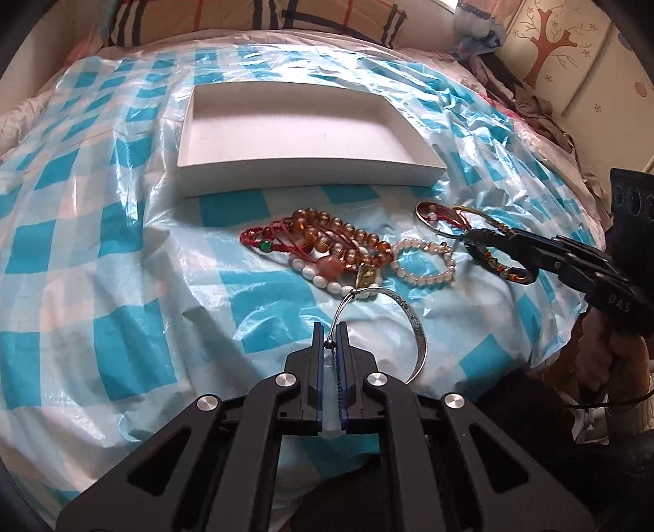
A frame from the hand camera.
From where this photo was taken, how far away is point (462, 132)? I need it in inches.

Point (462, 132) has a depth from the camera of 15.4 inches.

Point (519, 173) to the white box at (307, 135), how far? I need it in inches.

The direct distance between point (519, 173) and the white box at (307, 135) works out to 17.9 inches.

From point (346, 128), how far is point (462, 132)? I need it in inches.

Straight-line distance, point (346, 128) to point (462, 132): 10.5 inches.

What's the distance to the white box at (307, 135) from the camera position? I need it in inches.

The camera is separated from the white box at (307, 135) by 10.8 inches.

